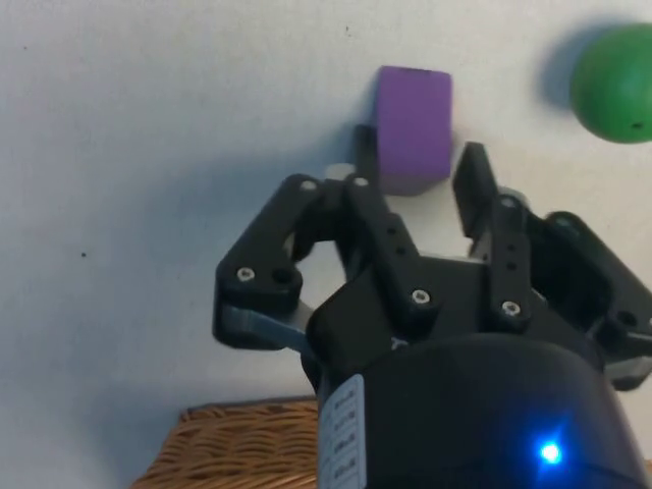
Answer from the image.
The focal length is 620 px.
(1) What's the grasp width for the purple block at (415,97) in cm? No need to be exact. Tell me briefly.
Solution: Probably around 3 cm.
